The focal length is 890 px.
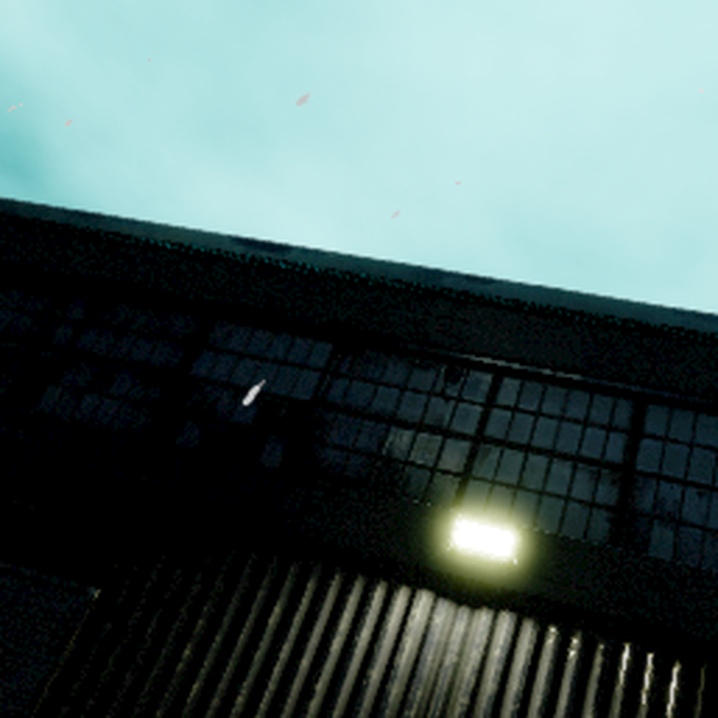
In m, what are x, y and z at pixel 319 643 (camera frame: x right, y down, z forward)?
(-0.27, 1.99, 6.12)

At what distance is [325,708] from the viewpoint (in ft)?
19.2

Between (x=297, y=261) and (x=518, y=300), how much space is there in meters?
2.06

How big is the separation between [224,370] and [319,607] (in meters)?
2.53

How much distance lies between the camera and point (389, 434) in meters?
7.31

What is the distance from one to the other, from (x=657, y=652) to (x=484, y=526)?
4.70 feet

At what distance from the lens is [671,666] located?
5.68 meters

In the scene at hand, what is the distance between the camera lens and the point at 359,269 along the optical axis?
8.11 metres

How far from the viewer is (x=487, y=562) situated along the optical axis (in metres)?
6.30

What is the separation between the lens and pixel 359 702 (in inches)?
229

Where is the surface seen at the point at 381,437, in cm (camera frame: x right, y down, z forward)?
(19, 64, 730)

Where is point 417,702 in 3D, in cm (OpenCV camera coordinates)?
(39, 228, 577)

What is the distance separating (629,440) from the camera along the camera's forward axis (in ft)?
22.8

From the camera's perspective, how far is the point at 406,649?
19.7 ft

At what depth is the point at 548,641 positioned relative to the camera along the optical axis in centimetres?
591
